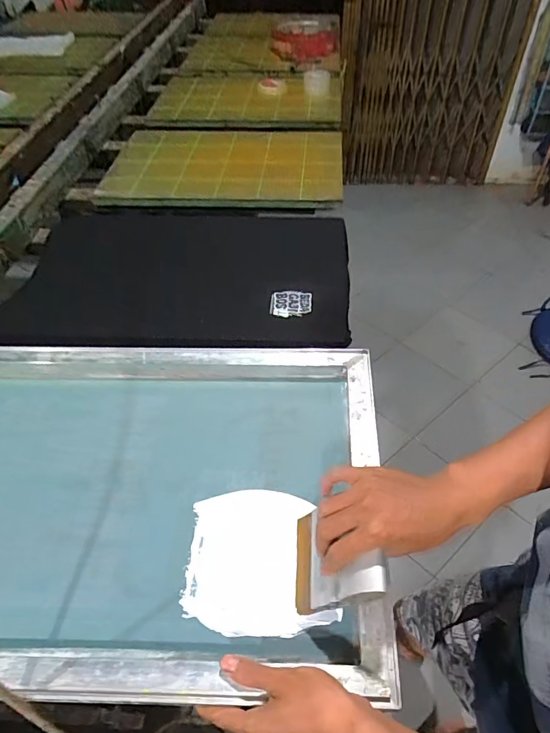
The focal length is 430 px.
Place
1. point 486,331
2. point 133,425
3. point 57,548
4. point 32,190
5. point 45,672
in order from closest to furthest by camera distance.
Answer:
1. point 45,672
2. point 57,548
3. point 133,425
4. point 32,190
5. point 486,331

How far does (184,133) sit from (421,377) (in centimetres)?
124.3

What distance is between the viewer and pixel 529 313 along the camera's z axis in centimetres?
215.4

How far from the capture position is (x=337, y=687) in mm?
315

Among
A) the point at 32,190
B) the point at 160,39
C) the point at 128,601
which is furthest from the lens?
the point at 160,39

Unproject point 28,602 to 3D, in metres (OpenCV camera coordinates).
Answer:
(-0.265, 0.261, 0.439)

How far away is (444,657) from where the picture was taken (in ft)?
1.809

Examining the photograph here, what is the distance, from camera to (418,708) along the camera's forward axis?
1.027m

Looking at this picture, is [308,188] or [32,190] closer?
[32,190]

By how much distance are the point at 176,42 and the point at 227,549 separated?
6.647ft

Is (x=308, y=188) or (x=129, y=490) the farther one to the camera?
(x=308, y=188)

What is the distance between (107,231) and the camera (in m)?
1.061

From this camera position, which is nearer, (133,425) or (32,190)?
(133,425)

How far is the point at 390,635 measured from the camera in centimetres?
37.2

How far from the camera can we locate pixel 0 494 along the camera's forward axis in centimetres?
54.6

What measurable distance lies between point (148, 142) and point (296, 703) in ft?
4.536

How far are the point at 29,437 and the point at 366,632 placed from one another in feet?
1.688

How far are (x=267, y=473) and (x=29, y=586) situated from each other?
294mm

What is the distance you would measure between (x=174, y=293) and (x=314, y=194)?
0.446m

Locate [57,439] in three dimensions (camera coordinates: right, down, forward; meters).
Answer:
(-0.300, 0.114, 0.606)

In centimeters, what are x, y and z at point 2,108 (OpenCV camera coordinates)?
(-78.2, -70.6, 146.6)

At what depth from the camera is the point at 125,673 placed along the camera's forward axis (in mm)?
362

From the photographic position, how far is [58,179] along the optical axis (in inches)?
45.28
